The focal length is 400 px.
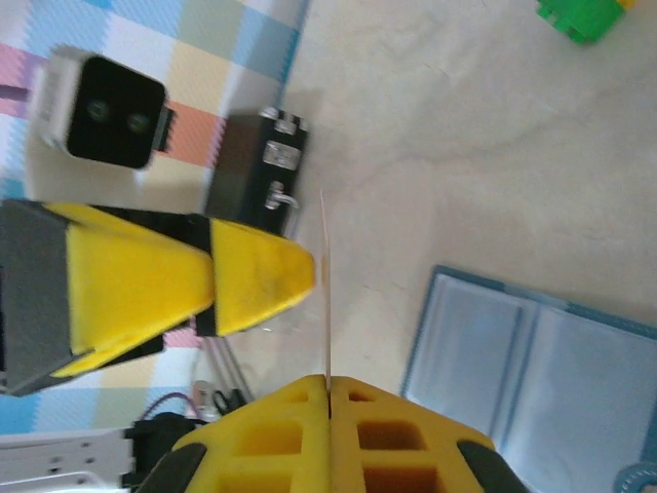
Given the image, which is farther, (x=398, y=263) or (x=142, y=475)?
(x=142, y=475)

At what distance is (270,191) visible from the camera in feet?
1.663

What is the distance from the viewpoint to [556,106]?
0.786 feet

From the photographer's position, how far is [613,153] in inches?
8.23

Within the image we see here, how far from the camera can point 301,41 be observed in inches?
23.52

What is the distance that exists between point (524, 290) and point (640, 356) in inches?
2.65

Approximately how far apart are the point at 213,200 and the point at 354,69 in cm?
30.2

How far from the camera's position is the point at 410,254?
0.328 meters

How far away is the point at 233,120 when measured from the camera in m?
0.600

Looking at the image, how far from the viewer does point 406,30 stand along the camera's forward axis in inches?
14.97

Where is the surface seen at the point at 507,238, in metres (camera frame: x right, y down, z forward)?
(0.116, -0.006, 0.254)

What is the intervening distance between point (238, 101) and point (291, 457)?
682 millimetres

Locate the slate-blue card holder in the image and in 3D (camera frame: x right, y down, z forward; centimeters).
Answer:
[534,354], at (11.5, 5.8, 21.8)

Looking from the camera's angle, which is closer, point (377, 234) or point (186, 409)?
point (377, 234)

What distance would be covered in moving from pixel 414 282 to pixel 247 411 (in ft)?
0.850

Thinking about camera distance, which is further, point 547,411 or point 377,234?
point 377,234

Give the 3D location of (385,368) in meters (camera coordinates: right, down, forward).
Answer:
(0.051, 0.099, 0.330)

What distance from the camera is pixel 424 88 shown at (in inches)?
13.58
